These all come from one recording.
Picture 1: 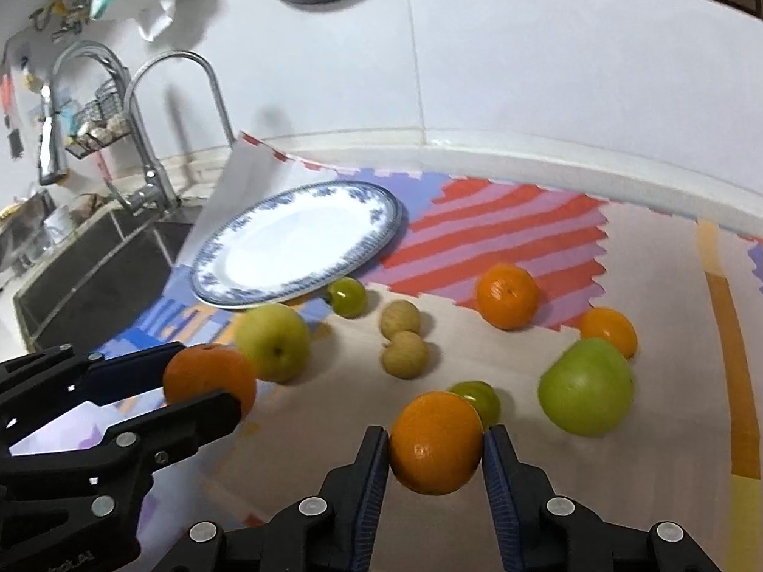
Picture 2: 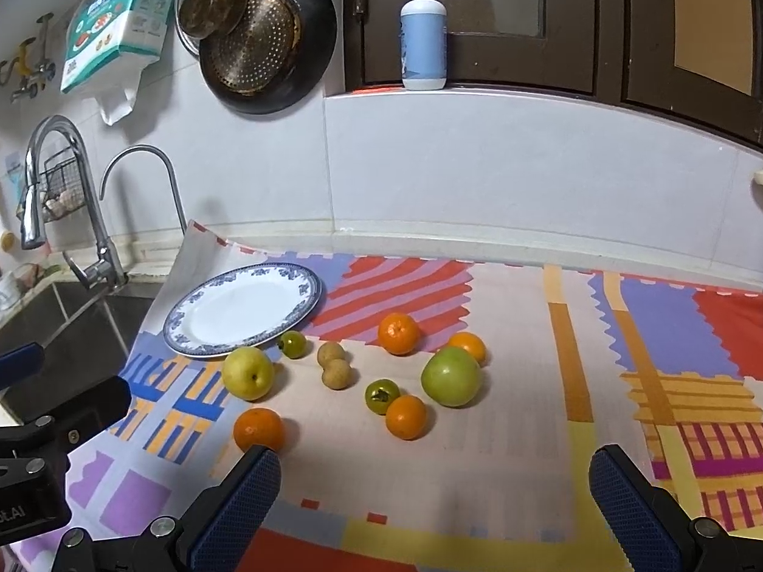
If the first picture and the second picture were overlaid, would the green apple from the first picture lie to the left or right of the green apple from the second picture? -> Right
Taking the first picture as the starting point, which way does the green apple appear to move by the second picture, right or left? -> Left
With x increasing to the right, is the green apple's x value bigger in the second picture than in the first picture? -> No
